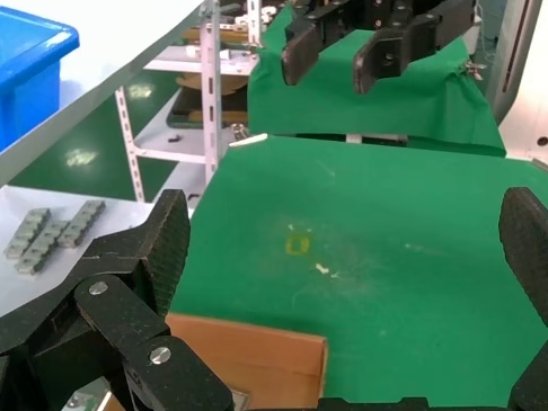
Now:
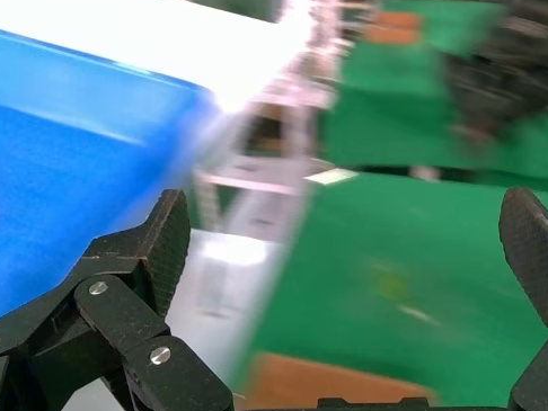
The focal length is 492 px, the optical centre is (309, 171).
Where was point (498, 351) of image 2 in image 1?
[404, 302]
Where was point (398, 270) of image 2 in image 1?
[311, 230]
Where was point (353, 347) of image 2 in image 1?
[262, 305]
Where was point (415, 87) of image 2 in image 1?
[338, 53]
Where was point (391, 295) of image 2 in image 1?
[303, 254]
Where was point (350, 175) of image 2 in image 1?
[267, 139]
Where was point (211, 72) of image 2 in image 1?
[104, 24]
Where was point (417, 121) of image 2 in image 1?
[341, 87]
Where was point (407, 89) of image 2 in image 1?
[330, 55]
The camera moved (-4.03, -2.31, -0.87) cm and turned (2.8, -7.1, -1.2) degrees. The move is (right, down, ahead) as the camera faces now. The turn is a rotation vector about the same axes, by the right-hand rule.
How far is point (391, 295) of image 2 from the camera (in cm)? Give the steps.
Match in image 1: (303, 254)
Lens distortion: small
Corrected for the turn = (303, 254) rotated by (-2.8, 7.1, 1.2) degrees = (362, 280)
Parallax in x = 362 − 391 = -29 px
Pixels from centre = 362 − 309 = 53 px
Depth = (focal length × move right − pixels from centre × move ahead) / parallax = (492 × (-4.03) − 53 × (-0.87)) / (-29) = (-1982.76 − (-46.11)) / (-29) = -1936.65 / (-29) = 66.8 cm
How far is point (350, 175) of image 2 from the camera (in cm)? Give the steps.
Match in image 1: (267, 139)
Lens distortion: small
Corrected for the turn = (267, 139) rotated by (-2.8, 7.1, 1.2) degrees = (329, 163)
Parallax in x = 329 − 350 = -21 px
Pixels from centre = 329 − 309 = 20 px
Depth = (focal length × move right − pixels from centre × move ahead) / parallax = (492 × (-4.03) − 20 × (-0.87)) / (-21) = (-1982.76 − (-17.4)) / (-21) = -1965.36 / (-21) = 93.6 cm
